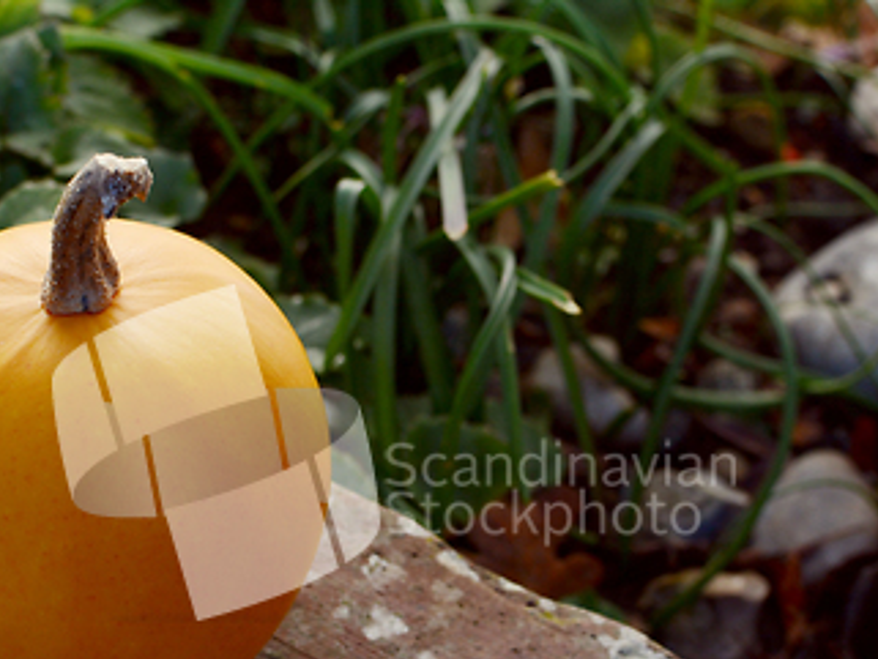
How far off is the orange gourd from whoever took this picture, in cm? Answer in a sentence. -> The orange gourd sits 35.4 cm from the camera.
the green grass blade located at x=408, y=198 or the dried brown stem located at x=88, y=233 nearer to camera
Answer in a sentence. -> Of the dried brown stem located at x=88, y=233 and the green grass blade located at x=408, y=198, the one nearer the lens is the dried brown stem.
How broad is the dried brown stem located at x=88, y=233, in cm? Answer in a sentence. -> A grasp on the dried brown stem located at x=88, y=233 requires a jaw opening of about 1.7 cm.
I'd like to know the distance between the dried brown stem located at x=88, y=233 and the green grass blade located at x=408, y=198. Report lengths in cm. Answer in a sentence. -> The distance of the dried brown stem located at x=88, y=233 from the green grass blade located at x=408, y=198 is about 22.8 cm.
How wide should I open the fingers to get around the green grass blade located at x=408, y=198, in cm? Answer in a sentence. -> Width-wise, the green grass blade located at x=408, y=198 comes in at 0.8 cm.
